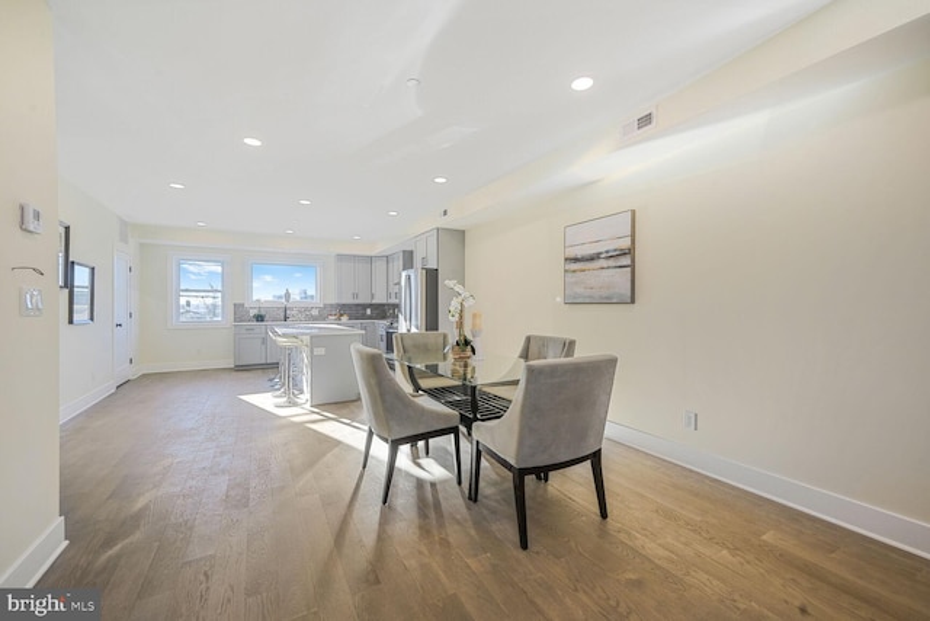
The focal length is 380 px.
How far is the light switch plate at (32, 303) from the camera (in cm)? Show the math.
Opposite edges: (30, 287), (30, 317)
Actual span ≈ 12.4 cm
Apparent span = 317 − 287 = 30 px
Depth = focal length × actual span ÷ apparent span = 380 × 12.4 ÷ 30 = 157.1 cm
